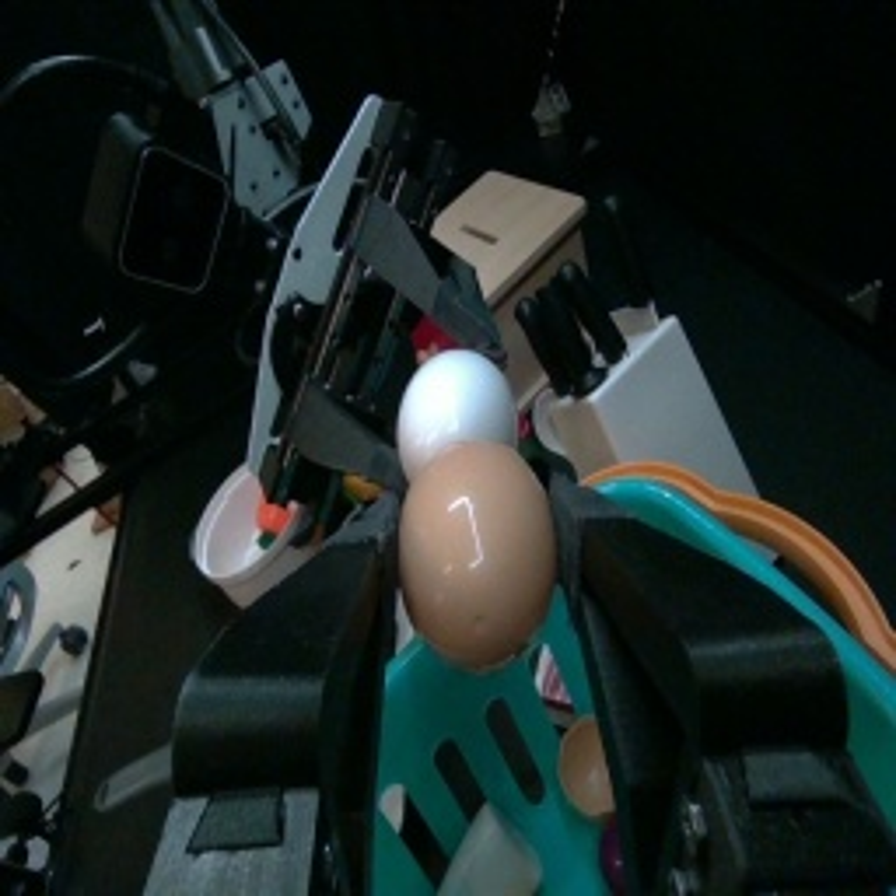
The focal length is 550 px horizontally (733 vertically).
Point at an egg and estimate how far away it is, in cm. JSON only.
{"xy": [477, 547], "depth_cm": 11.5}
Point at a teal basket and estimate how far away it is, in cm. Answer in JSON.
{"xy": [435, 715], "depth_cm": 28.7}
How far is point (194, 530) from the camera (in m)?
0.638
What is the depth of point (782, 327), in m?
0.475
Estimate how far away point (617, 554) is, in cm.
10.1
